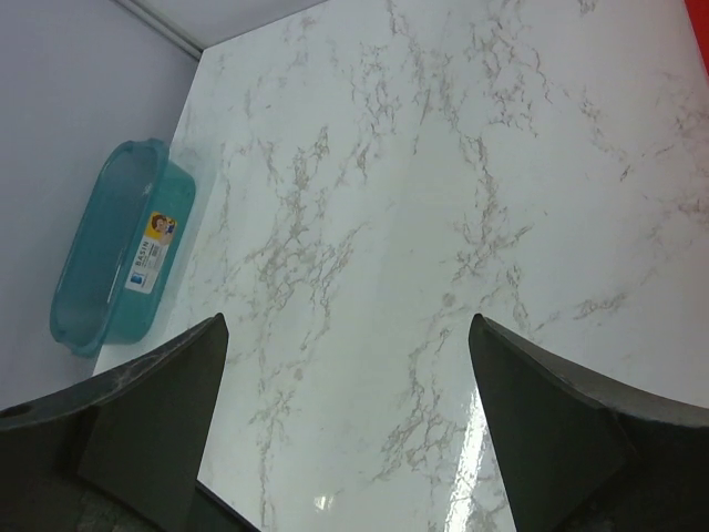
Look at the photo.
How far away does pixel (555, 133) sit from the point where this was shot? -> 37.8 centimeters.
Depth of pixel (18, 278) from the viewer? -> 74.5 centimeters.
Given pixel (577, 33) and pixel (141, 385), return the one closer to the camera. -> Pixel (141, 385).
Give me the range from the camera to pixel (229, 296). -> 60.1 centimeters.
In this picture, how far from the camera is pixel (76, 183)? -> 79.5 centimeters.
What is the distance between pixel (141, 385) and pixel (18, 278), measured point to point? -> 84.7 centimeters.
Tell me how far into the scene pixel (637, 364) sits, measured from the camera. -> 29.8 centimeters.
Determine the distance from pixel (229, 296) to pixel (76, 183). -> 43.8 centimeters.
